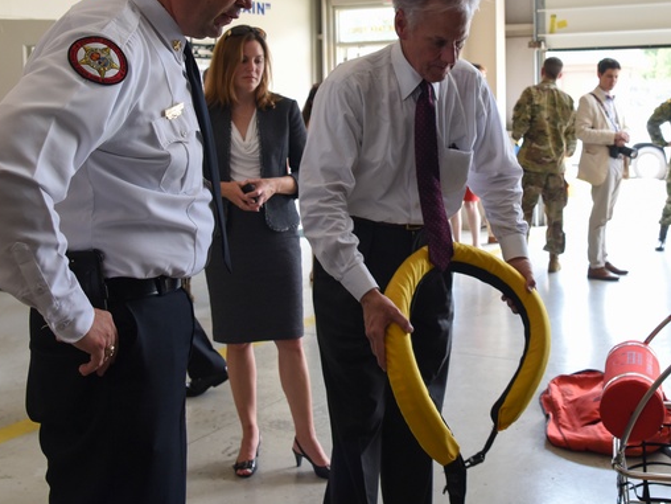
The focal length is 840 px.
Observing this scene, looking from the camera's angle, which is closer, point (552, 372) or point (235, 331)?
point (235, 331)

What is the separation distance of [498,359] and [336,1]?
791 centimetres

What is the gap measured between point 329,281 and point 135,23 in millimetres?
869

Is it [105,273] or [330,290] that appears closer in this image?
[105,273]

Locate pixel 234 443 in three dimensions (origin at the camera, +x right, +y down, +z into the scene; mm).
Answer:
(-400, 778, 3602)

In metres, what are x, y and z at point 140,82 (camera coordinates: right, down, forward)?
(-0.34, -0.30, 1.53)

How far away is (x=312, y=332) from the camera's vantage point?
531 centimetres

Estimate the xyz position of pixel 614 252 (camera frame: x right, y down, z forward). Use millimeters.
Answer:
(2758, 7, 8085)

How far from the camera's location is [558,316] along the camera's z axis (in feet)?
18.2

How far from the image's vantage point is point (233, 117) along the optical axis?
319 cm

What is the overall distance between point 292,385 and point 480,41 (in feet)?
22.4

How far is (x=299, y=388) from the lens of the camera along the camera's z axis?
10.4 ft

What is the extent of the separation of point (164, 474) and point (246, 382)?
1629 millimetres

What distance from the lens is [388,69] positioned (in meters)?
2.16

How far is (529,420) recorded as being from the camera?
12.1ft

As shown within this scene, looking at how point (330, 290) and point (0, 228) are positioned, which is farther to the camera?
point (330, 290)

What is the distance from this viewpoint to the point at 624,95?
990 cm

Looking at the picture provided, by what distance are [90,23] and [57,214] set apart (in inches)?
13.2

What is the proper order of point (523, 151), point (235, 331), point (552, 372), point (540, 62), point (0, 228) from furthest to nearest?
point (540, 62), point (523, 151), point (552, 372), point (235, 331), point (0, 228)

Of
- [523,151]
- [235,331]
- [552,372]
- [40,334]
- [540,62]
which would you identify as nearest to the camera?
[40,334]

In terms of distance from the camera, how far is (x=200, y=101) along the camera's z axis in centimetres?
176

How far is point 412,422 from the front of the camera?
1.91 metres

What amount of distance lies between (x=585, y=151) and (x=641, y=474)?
5485 millimetres
